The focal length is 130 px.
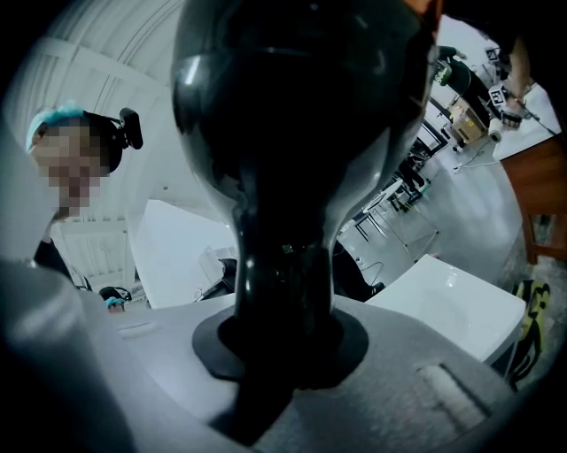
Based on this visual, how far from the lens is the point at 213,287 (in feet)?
3.638
